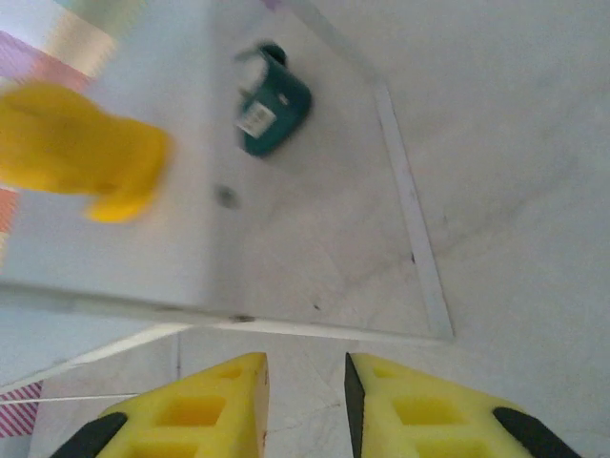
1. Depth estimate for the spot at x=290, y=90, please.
32.0 centimeters.
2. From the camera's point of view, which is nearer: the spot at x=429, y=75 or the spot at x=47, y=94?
The spot at x=47, y=94.
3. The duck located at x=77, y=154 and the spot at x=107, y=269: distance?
5.1 centimeters.
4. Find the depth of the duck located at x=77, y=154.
11.6 centimeters.
